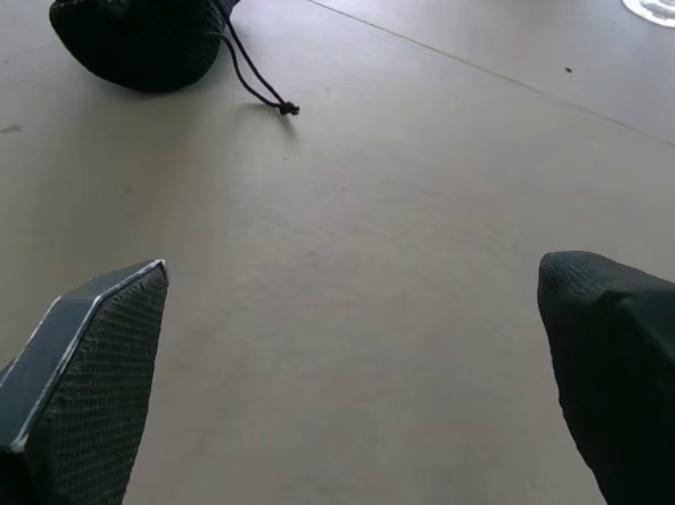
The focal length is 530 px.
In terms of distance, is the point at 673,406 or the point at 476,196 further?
the point at 476,196

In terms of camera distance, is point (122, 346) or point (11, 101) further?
point (11, 101)

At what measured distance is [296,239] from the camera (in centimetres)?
19.8

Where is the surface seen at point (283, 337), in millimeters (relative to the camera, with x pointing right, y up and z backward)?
(-18, -27, -167)

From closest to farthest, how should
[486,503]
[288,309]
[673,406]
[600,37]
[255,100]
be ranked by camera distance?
[673,406] < [486,503] < [288,309] < [255,100] < [600,37]

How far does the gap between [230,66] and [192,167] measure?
8.4cm

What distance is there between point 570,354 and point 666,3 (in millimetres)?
441

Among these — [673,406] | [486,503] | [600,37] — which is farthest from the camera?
[600,37]

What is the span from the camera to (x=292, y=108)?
0.25 m

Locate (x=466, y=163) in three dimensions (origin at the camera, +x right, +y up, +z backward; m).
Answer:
(0.060, 0.042, -0.246)

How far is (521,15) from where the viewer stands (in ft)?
1.20

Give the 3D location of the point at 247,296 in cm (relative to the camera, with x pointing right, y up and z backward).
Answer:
(-3.1, -1.5, -17.7)

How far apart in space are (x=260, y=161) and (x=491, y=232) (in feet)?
0.33

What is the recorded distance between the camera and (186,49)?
23.9cm

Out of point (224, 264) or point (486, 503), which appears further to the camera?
point (224, 264)

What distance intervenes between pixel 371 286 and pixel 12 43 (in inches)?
9.04

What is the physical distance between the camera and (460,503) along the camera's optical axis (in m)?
0.13

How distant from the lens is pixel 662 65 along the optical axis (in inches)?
13.49

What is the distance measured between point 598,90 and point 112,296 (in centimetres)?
31.7

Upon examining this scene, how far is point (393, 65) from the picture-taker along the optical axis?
298mm

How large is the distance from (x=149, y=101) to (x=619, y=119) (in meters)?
0.25

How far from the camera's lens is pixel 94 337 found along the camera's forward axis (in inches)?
2.62

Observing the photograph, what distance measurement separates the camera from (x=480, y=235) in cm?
21.4
